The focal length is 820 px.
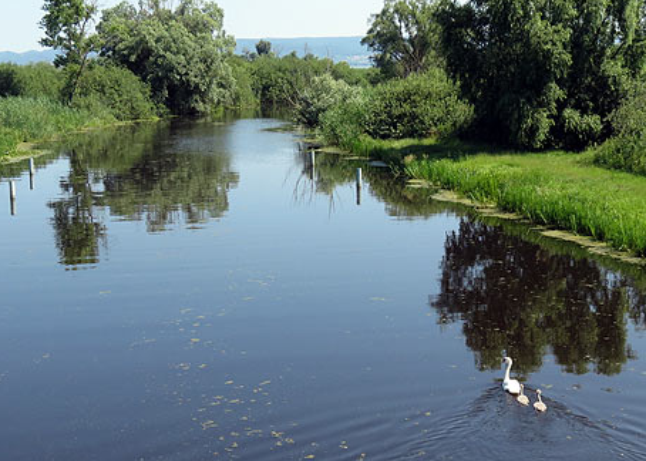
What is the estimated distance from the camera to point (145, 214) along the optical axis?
29.3 metres

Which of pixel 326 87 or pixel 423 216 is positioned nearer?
pixel 423 216

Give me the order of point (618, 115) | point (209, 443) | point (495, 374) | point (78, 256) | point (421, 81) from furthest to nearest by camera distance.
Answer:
point (421, 81) > point (618, 115) > point (78, 256) > point (495, 374) > point (209, 443)

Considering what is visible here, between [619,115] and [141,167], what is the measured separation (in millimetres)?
24374

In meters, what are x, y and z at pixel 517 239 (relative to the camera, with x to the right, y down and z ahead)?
(5.61, 0.27, 23.97)

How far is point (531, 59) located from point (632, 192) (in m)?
11.8

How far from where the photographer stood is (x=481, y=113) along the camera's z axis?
40.0 metres

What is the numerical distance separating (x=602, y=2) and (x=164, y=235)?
2194 cm

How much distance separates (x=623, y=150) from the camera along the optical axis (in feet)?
104

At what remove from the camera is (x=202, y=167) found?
145ft

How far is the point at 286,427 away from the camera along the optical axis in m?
11.0

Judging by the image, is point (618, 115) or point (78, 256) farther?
point (618, 115)

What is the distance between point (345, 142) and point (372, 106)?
295 cm

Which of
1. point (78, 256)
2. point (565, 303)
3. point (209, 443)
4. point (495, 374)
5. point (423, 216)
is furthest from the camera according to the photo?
point (423, 216)

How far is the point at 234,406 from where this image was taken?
38.9 feet

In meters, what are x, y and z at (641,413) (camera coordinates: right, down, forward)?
(4.33, 2.49, 11.38)

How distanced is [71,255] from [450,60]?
932 inches

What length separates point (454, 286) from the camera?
1905 centimetres

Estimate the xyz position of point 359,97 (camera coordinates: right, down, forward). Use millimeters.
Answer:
(2575, -9505, 58620)

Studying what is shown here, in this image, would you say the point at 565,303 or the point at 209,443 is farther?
the point at 565,303

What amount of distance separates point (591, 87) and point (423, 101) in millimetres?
11394

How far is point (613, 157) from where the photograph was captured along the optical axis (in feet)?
105

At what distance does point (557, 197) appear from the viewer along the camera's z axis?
85.0 ft
